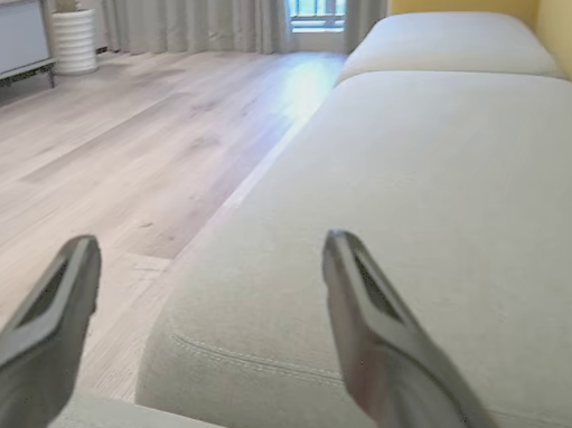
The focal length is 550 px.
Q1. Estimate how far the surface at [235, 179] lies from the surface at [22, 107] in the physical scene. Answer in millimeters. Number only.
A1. 1438

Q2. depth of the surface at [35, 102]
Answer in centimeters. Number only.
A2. 258

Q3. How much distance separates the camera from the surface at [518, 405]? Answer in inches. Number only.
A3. 17

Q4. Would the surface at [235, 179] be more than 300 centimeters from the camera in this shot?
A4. no

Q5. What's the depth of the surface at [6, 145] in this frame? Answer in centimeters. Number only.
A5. 201

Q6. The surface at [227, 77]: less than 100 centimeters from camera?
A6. no

